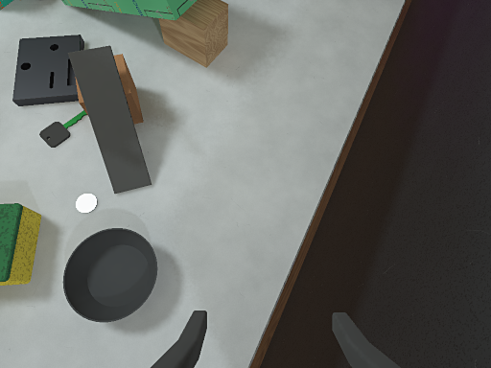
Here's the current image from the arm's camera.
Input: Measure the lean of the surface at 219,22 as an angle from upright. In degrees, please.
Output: 1 deg
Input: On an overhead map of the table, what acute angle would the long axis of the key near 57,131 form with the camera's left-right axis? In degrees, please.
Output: 47 deg
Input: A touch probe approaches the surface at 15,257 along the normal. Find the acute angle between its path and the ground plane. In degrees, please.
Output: 1 deg
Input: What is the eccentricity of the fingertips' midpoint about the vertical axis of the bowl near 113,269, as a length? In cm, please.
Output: 13.3 cm
